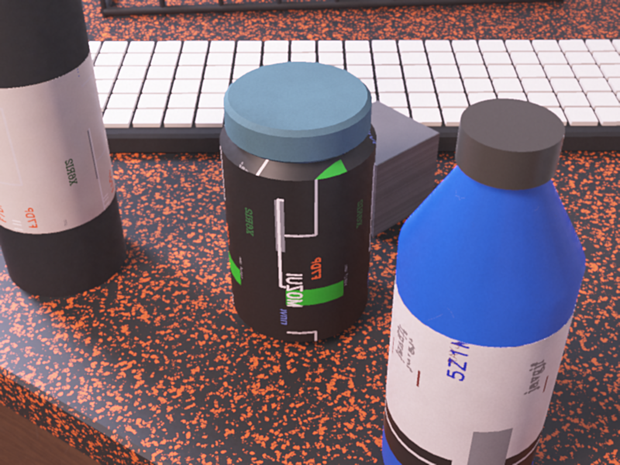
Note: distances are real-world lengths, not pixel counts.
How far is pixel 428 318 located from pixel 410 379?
3.3cm

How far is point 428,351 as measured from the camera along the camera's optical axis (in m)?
0.270

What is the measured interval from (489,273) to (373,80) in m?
0.320

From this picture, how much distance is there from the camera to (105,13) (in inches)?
25.99

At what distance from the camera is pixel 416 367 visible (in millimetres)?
279

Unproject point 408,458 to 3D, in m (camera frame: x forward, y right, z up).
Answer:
(0.309, 0.036, -0.084)

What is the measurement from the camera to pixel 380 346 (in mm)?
384

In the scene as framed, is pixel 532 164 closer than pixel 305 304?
Yes

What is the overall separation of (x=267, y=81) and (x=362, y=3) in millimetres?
354

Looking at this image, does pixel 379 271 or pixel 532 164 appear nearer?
pixel 532 164

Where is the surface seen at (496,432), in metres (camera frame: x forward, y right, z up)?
(0.284, 0.063, -0.068)

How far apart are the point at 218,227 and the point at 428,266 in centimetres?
21.5

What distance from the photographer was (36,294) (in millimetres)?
411

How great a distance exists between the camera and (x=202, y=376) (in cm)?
37.0

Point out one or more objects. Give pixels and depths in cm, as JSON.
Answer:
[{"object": "bottle", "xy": [483, 297], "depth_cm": 24.8}]

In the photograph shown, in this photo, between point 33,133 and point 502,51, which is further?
point 502,51

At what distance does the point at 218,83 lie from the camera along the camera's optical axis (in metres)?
0.545

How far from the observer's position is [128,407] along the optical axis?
0.356 metres
